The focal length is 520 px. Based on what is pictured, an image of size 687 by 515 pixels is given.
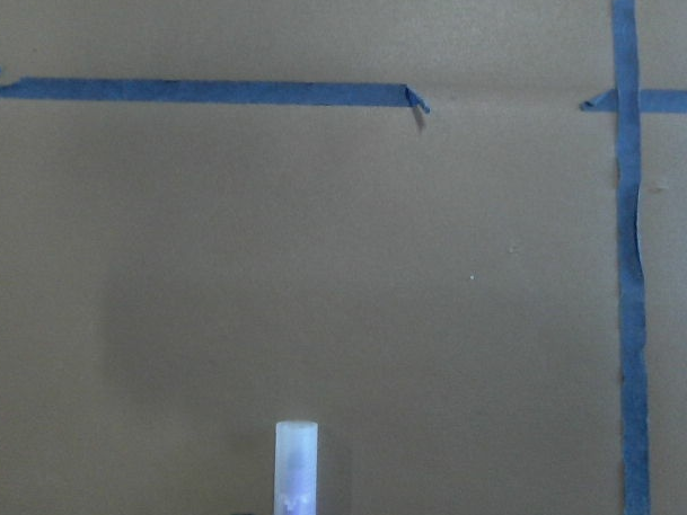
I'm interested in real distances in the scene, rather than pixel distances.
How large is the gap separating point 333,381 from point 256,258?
58 mm

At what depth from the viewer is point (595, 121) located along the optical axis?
0.214 metres

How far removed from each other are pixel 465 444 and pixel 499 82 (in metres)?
0.147

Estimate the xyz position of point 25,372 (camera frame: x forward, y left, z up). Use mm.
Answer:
(211, 128, -46)

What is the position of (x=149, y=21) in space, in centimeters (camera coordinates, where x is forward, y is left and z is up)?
(22.7, 8.5, 10.3)

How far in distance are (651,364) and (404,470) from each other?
0.341ft

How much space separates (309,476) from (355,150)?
5.13 inches

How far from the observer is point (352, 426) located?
0.204 m

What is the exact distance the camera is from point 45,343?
0.212m

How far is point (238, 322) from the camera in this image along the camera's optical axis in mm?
210

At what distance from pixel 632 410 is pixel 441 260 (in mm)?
92

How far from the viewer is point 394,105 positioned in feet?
0.716

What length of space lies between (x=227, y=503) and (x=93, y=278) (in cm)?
10.4

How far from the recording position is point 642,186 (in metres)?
0.210

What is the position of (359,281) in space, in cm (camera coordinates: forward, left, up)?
(21.0, -0.6, -1.0)

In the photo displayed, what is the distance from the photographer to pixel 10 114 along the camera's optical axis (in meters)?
0.224

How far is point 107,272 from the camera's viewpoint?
21.5cm

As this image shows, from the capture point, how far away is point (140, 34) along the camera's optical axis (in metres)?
0.226
